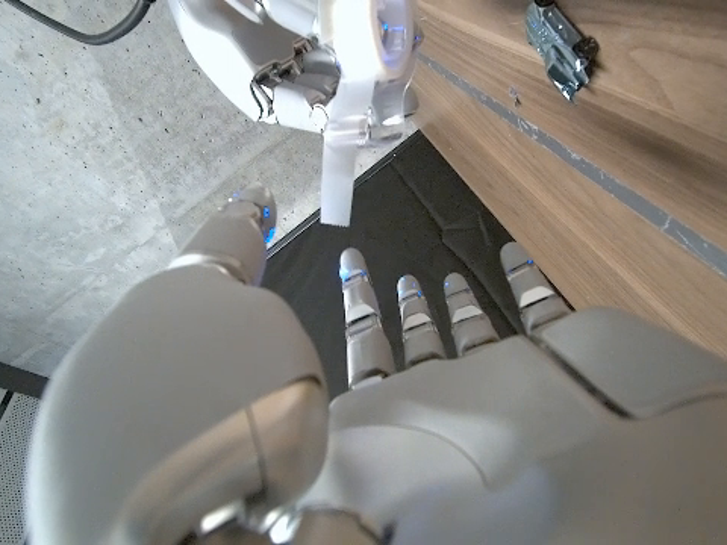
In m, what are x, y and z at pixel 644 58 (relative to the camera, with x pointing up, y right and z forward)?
(0.111, 0.158, 0.188)

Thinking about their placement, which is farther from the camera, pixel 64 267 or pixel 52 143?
pixel 64 267

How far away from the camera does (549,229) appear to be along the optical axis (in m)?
0.44

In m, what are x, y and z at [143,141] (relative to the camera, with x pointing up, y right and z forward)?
(0.310, -0.567, 0.895)

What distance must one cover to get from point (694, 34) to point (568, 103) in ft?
0.38

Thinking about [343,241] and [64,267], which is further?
[64,267]

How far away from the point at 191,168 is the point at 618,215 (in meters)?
1.00

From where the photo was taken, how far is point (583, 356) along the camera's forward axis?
6.2cm

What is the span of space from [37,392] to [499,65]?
64.13 inches

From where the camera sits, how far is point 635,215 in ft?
0.86

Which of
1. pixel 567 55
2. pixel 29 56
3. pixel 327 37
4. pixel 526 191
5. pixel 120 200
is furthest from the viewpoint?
pixel 120 200

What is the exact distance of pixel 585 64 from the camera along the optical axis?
0.22 metres

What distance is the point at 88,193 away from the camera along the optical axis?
931mm

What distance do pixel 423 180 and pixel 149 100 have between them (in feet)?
2.30

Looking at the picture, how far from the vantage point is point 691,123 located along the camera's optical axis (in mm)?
181

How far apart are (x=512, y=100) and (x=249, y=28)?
0.27 meters

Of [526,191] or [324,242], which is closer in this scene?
[526,191]

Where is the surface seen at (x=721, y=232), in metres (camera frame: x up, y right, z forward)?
(0.022, 0.213, 0.195)

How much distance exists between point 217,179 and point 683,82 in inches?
40.19

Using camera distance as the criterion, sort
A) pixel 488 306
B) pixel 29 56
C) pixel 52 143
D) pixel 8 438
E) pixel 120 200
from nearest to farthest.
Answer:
pixel 488 306, pixel 29 56, pixel 52 143, pixel 120 200, pixel 8 438

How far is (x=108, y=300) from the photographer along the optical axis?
3.702 ft

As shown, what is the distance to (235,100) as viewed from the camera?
22.4 centimetres

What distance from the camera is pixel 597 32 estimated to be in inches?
8.31
